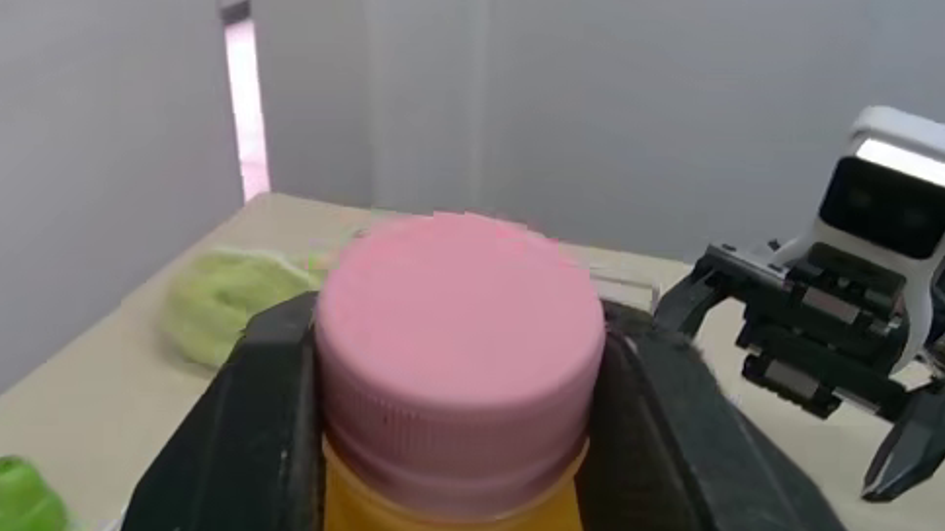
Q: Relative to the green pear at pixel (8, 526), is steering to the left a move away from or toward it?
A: toward
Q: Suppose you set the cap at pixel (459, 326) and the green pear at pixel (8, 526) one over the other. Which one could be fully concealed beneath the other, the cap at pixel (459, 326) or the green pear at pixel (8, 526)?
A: the cap
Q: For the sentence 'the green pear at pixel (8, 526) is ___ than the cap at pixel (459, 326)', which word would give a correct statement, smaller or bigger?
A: bigger
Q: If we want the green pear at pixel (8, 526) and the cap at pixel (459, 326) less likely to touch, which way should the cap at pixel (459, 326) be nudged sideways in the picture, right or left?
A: right
